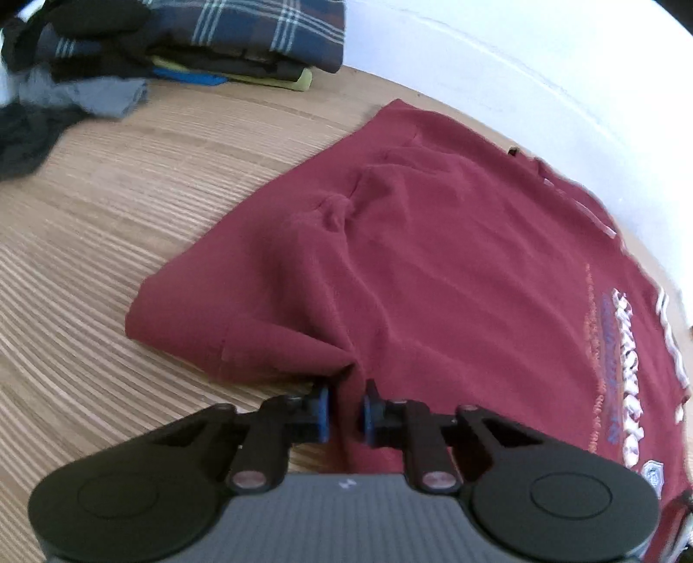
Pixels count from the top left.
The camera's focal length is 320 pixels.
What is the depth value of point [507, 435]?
About 8.0 cm
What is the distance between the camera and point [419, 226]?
About 24.2 cm
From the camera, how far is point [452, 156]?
About 30.9 cm
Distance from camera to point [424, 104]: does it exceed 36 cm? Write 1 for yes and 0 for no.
1
